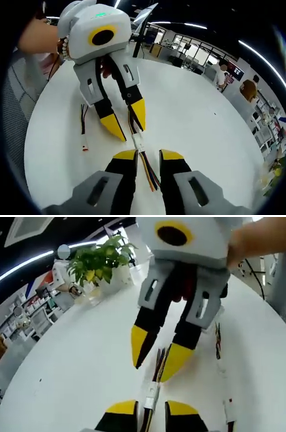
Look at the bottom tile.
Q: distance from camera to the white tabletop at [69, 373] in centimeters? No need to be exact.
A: It's about 23 centimetres away.
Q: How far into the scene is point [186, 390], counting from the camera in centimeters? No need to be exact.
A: It's roughly 12 centimetres from the lens.
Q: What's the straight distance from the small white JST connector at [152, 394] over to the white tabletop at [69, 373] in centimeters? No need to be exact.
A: It comes to 21 centimetres.
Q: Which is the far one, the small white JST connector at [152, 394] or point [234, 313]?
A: Point [234, 313] is further away.
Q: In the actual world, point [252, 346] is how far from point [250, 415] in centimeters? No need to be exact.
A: It's about 10 centimetres.
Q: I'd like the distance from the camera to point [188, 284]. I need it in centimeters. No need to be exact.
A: Roughly 14 centimetres.
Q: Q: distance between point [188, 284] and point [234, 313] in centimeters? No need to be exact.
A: I get 13 centimetres.
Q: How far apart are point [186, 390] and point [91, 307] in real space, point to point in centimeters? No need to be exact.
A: Around 62 centimetres, point to point.
